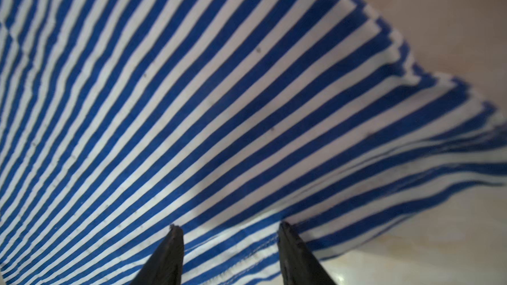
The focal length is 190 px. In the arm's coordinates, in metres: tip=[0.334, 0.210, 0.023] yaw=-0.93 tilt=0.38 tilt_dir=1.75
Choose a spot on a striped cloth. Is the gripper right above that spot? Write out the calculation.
Striped cloth: at (214, 98)
Spot straight below the gripper: (233, 222)
Offset right in the image ≈ -0.009 m
Offset up in the image ≈ 0.062 m
Image right, in the arm's axes = (cos(yaw), sin(yaw)) = (cos(-0.93), sin(-0.93)) = (0.598, -0.802)
Image up, in the arm's axes = (-sin(yaw), cos(yaw)) = (0.802, 0.598)
Move = offset right * image right + offset up * image up = -0.009 * (0.598, -0.802) + 0.062 * (0.802, 0.598) = (0.044, 0.044) m
New position = tip + move = (0.334, 0.210) + (0.044, 0.044) = (0.378, 0.254) m
Distance to move = sqrt(0.044^2 + 0.044^2) = 0.062 m
Lined up (within 0.02 m)? 0.062 >= 0.02, so no
